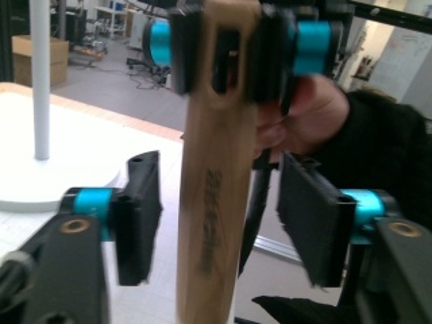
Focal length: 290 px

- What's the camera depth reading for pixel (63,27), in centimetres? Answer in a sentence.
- The camera is 312.3 cm from pixel (63,27).
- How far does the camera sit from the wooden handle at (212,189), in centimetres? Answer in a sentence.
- That's 11.8 cm.
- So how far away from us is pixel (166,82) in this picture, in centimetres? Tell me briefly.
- 346.0 cm, roughly.
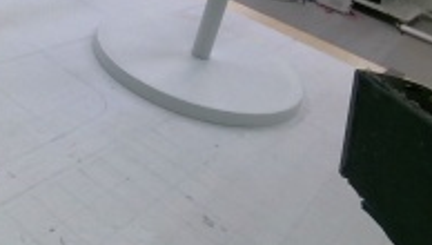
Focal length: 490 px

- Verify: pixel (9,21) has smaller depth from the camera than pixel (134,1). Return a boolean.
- true
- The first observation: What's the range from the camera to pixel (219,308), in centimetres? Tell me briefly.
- About 13.3 cm from the camera.
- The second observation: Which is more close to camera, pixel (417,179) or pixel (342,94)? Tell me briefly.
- Pixel (417,179), by the look of it.
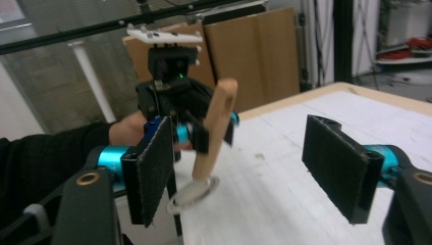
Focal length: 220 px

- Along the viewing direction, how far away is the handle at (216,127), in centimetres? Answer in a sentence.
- That's 17.1 cm.
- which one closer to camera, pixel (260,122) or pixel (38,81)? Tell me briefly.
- Pixel (260,122), I think.
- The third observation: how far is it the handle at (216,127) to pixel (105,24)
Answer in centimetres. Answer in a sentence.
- It's about 112.0 cm.
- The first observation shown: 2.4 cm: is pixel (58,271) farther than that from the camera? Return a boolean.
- true
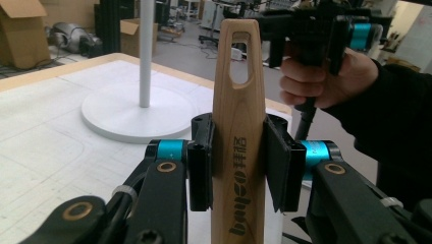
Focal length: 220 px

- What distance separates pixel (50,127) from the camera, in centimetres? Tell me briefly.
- About 33.3 cm.
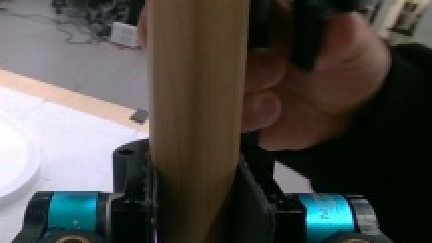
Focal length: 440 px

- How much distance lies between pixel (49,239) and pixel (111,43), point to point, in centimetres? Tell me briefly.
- 347.9 cm or so.
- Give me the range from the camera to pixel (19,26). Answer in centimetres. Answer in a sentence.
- The camera is 306.6 cm from pixel (19,26).
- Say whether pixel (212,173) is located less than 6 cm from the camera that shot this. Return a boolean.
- false
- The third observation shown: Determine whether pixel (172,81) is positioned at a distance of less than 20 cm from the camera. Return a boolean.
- false
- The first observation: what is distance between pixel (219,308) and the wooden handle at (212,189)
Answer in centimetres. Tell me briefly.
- About 5.8 cm, straight-line.
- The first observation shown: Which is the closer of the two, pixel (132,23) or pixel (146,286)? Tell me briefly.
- Should be pixel (146,286).
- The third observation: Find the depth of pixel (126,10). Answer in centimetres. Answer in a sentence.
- Pixel (126,10) sits about 222.9 cm away.
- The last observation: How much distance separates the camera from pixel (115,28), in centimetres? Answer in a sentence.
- The camera is 334.0 cm from pixel (115,28).
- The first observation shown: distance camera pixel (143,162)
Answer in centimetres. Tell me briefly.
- Somewhere near 9.8 cm.
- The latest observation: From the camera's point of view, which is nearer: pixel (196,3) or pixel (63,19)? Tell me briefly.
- pixel (196,3)
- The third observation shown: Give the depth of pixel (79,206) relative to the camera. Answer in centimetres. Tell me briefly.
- 5.1 cm from the camera.
